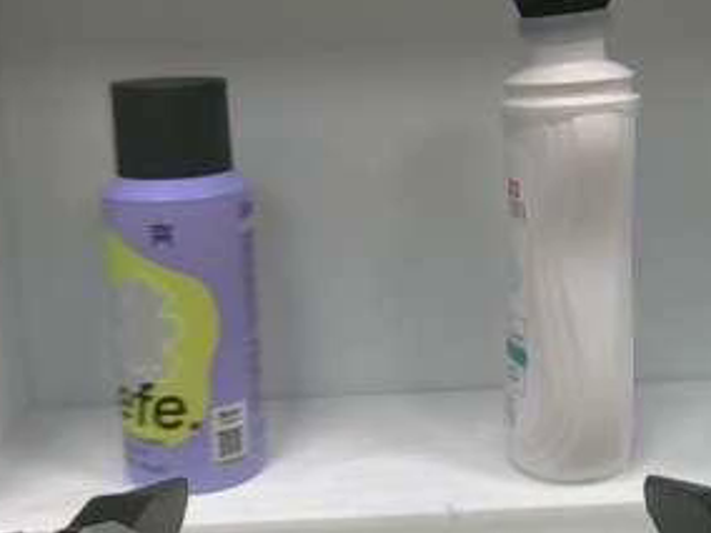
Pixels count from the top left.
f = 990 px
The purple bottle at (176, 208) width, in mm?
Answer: 39 millimeters
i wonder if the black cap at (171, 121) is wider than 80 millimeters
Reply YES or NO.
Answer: NO
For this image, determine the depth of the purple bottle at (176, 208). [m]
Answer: 0.269 meters
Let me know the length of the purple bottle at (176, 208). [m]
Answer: 0.119 meters
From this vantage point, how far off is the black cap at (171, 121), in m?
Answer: 0.270 meters
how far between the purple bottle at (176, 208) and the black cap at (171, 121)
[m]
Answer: 0.024 meters
